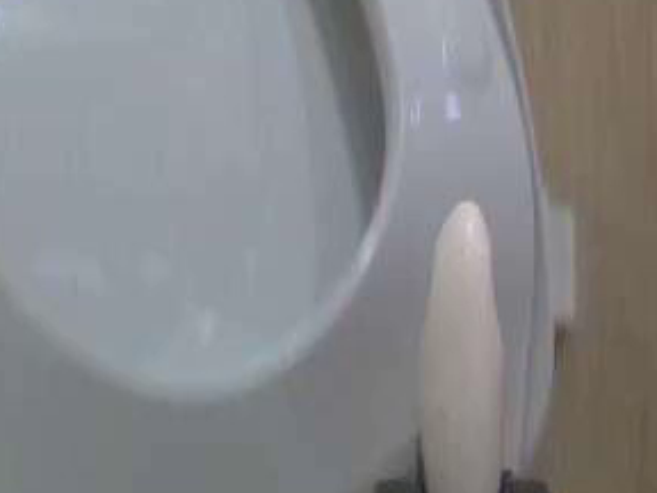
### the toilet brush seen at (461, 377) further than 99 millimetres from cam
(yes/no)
Yes.

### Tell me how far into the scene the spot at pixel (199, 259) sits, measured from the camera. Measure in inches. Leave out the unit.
14.7

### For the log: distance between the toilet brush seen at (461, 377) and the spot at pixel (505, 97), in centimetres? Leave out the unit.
23.7

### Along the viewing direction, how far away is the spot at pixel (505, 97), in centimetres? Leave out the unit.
39.1

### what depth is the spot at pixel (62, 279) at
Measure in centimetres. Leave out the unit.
33.8

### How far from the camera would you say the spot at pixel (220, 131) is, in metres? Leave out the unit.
0.394

